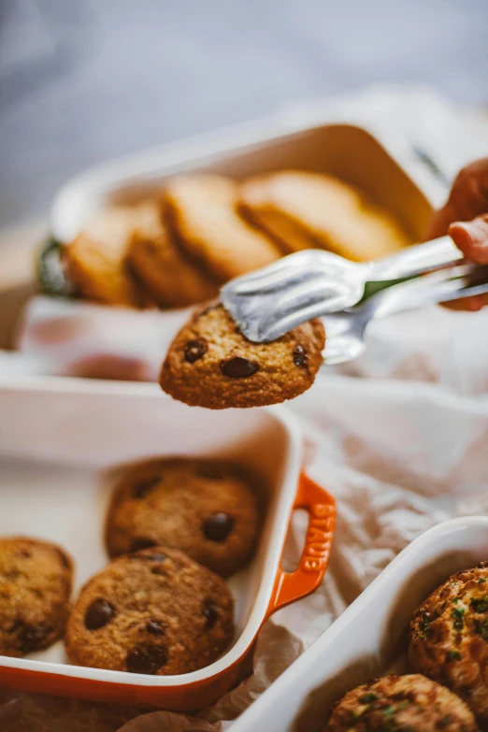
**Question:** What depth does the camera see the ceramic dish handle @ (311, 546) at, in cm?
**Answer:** 38.6

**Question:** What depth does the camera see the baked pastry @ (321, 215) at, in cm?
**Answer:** 49.3

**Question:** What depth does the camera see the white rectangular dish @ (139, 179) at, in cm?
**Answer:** 54.5

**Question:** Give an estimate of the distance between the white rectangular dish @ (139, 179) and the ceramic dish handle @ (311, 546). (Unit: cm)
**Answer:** 25.9

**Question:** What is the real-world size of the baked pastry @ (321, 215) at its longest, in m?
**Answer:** 0.095

